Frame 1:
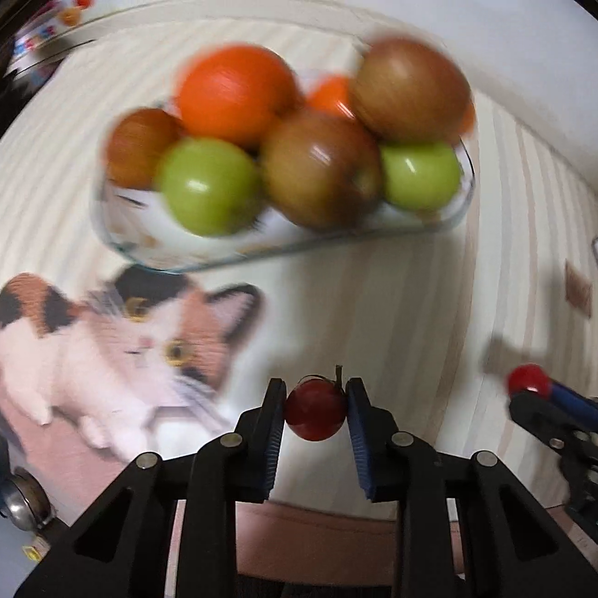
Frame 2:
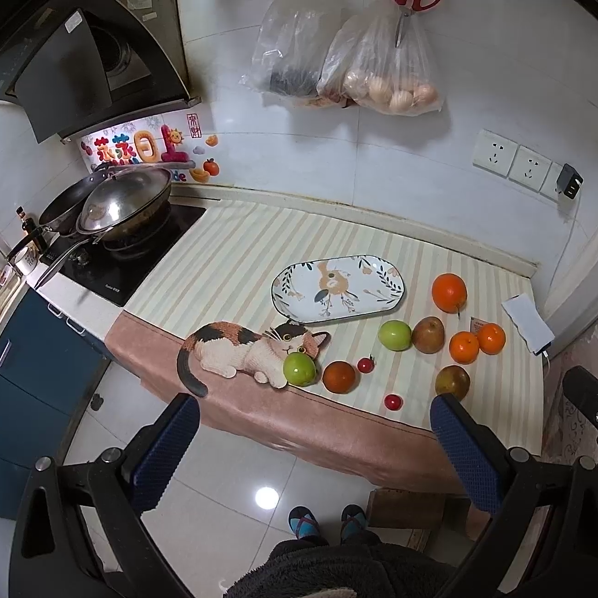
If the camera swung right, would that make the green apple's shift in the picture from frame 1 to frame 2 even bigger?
no
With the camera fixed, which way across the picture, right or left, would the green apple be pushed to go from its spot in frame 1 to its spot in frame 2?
right
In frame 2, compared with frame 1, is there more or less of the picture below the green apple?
less
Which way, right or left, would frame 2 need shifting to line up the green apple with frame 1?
left
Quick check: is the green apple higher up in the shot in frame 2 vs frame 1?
no
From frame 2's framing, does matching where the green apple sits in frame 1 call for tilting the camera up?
no
